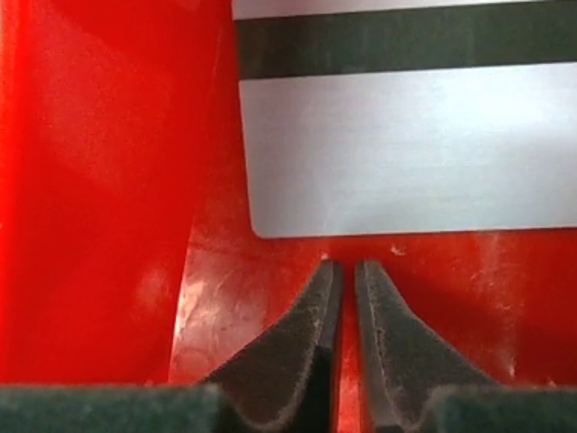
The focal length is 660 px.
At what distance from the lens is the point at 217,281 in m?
0.158

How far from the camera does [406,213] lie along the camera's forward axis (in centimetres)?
14.6

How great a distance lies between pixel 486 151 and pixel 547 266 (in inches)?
1.21

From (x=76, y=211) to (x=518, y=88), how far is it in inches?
3.52

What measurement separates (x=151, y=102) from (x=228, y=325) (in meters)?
0.064

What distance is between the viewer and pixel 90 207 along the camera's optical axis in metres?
0.105

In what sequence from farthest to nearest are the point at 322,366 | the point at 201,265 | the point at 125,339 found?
1. the point at 201,265
2. the point at 125,339
3. the point at 322,366

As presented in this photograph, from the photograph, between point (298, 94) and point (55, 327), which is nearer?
point (55, 327)

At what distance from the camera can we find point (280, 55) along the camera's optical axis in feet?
0.462

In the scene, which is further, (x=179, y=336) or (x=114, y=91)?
(x=179, y=336)

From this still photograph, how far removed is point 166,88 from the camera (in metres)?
0.121

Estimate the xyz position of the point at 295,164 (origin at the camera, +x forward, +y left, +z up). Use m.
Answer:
(0.147, -0.002, 0.011)

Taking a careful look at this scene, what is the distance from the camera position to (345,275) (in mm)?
145

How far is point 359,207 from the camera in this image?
0.147m

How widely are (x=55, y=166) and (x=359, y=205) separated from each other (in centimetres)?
7.3

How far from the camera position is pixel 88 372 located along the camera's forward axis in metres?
0.119

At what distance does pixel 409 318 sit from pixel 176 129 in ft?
0.193

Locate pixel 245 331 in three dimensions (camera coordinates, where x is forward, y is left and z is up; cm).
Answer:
(16.0, 1.0, -2.7)

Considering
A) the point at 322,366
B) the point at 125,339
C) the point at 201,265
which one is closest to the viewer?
the point at 322,366

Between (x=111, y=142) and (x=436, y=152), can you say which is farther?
(x=436, y=152)

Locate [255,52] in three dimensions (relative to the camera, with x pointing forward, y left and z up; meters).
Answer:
(0.141, 0.007, 0.035)

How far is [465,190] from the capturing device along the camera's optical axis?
142 mm

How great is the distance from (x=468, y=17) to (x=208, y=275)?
82 mm
